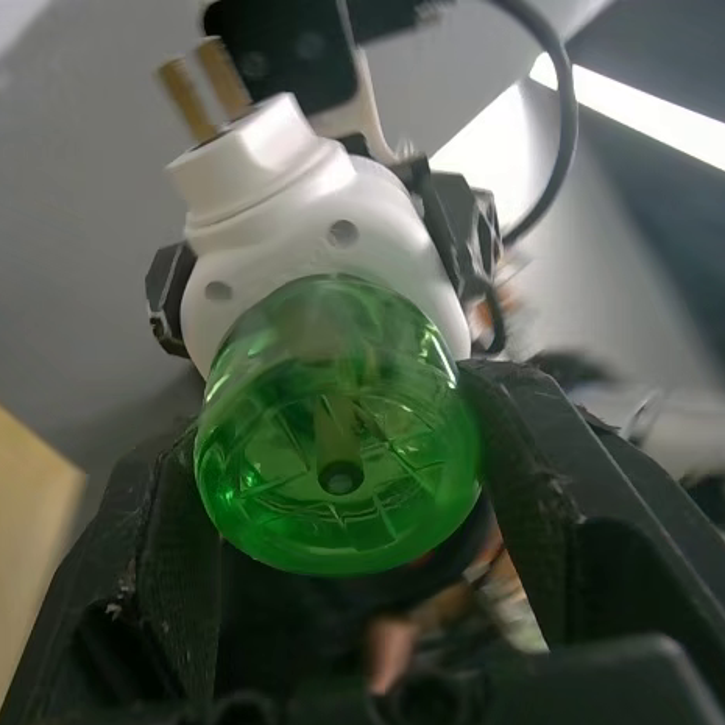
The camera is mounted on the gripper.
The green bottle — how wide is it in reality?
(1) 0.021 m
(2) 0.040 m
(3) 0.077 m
2
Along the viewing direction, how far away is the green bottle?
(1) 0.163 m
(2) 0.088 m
2
